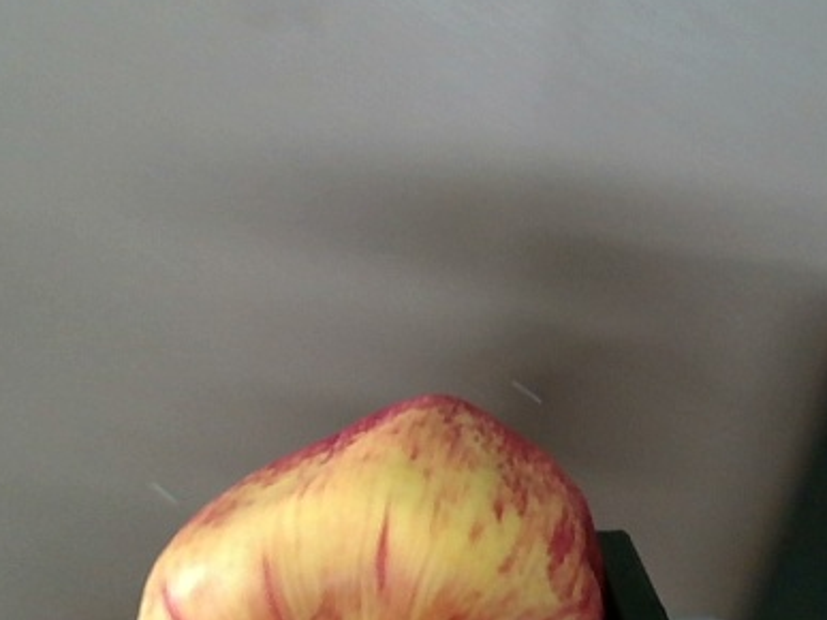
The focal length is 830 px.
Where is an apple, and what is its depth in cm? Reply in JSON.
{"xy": [387, 597], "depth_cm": 10.2}
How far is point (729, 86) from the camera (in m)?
0.263
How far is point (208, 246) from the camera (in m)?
0.291
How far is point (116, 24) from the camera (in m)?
0.276
